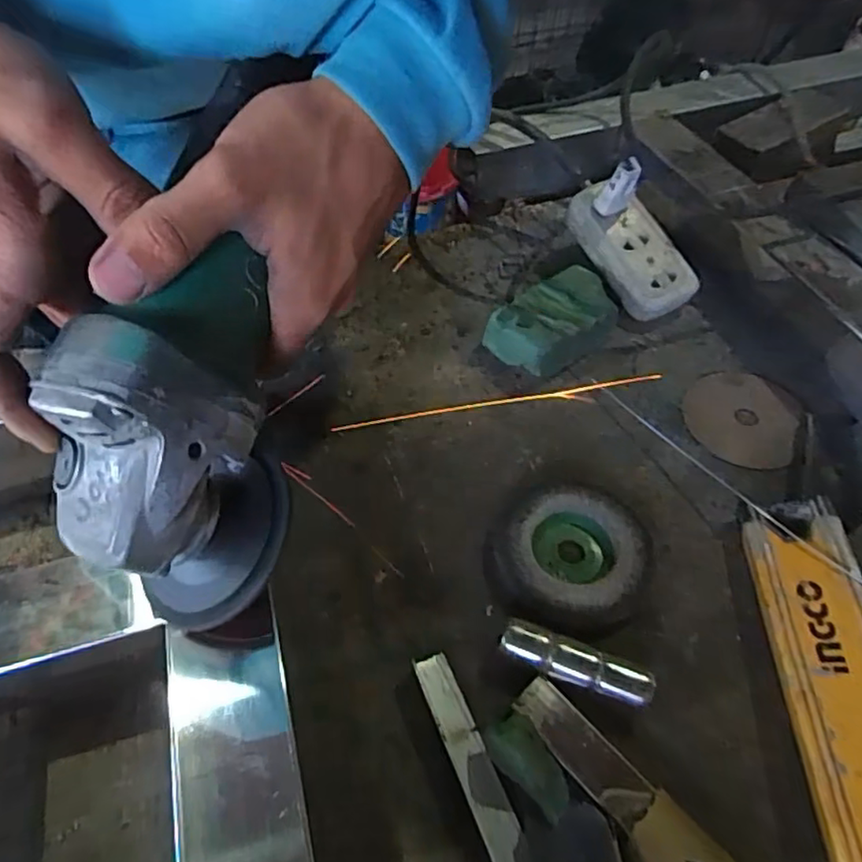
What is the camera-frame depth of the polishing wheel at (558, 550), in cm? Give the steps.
Opposite edges: (486, 558), (651, 558)
Physical size across the line of sight: about 9.8 cm
Size in the image = 651 - 486 = 165 px
Focal length: about 620 px
Depth = focal length * physical size / size in the image = 620 * 9.8 / 165 = 36.8 cm
